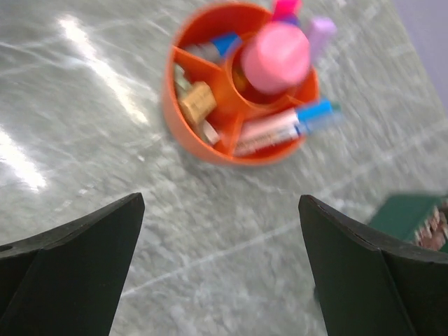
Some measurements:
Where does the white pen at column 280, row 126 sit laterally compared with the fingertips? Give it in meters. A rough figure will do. Right 0.05 meters.
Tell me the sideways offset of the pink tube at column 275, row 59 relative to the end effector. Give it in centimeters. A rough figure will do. Right 4 centimeters.
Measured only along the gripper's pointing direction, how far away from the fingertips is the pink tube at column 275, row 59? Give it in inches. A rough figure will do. 4 inches.
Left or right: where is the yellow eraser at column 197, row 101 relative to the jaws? Left.
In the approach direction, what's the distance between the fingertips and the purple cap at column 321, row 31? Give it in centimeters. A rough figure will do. 15 centimeters.
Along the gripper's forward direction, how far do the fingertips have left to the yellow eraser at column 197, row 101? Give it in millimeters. 120 millimeters.
